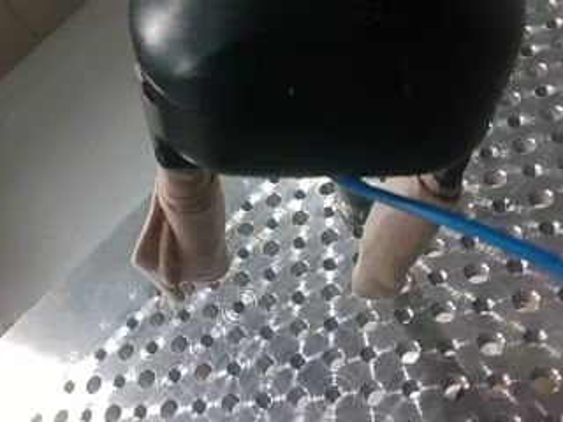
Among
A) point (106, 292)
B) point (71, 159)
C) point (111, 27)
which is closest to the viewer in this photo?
point (106, 292)

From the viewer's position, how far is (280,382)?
207 mm

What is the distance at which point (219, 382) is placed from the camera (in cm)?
21.7

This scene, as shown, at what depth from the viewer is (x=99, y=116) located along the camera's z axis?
167.8cm

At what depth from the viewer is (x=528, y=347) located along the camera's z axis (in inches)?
7.13

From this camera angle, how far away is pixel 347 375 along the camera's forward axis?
0.652 feet

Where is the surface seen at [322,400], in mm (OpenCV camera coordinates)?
(15, 70, 197)

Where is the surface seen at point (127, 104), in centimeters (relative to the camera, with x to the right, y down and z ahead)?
(-47.8, -33.0, 166.1)

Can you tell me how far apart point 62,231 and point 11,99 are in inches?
33.34

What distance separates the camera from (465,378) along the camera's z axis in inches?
7.20

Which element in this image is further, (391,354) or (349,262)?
(349,262)

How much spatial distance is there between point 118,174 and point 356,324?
4.464 feet

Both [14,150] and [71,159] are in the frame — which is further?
[14,150]

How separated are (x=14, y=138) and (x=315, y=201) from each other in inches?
71.63

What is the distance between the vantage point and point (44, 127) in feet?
5.81

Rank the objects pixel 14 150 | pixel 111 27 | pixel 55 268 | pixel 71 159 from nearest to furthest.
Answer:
pixel 55 268 → pixel 71 159 → pixel 14 150 → pixel 111 27

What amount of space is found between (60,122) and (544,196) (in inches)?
69.64

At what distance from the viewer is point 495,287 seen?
0.20 m

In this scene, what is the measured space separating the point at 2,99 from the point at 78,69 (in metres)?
0.35

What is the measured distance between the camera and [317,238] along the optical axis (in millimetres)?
241

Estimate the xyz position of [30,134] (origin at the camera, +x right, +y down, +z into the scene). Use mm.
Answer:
(-837, -255, 1777)

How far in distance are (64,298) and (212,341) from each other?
99 mm

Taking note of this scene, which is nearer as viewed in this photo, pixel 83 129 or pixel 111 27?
pixel 83 129
